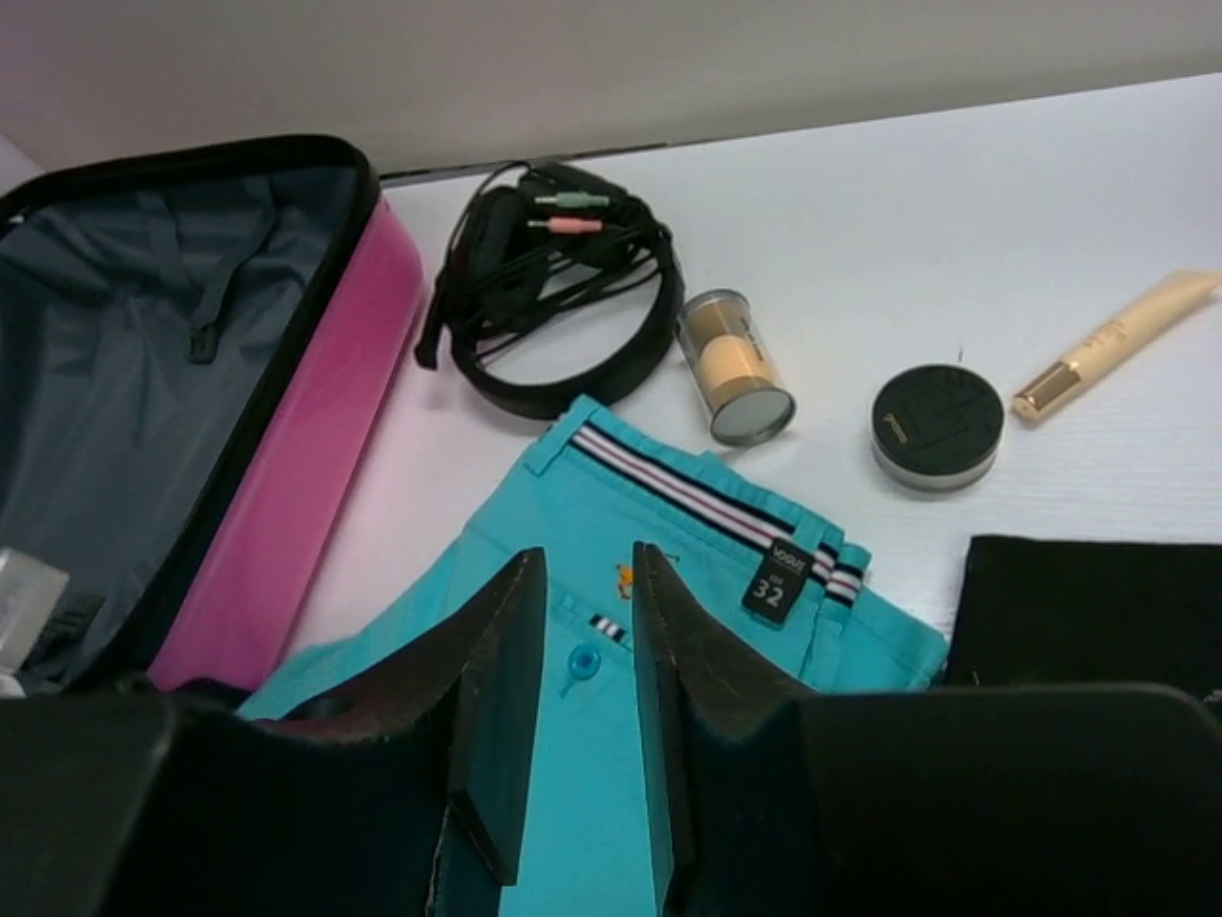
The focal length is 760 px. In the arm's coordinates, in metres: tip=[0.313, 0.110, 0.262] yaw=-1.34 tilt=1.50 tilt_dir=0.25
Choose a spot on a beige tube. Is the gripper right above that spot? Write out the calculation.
Beige tube: pixel (1165, 304)
Spot straight below the gripper: (769, 803)
Offset right in the image ≈ 0.234 m
Offset up in the image ≈ 0.216 m
Image right, in the arm's axes = (cos(yaw), sin(yaw)) = (cos(-1.34), sin(-1.34)) = (0.229, -0.973)
Image up, in the arm's axes = (-sin(yaw), cos(yaw)) = (0.973, 0.229)
Move = offset right · image right + offset up · image up = 0.234 · (0.229, -0.973) + 0.216 · (0.973, 0.229) = (0.264, -0.178) m
New position = tip + move = (0.313, 0.110) + (0.264, -0.178) = (0.577, -0.068) m
Distance to move = √(0.264² + (-0.178)²) = 0.318 m
Lined up (within 0.02 m)? 0.318 ≥ 0.02, so no
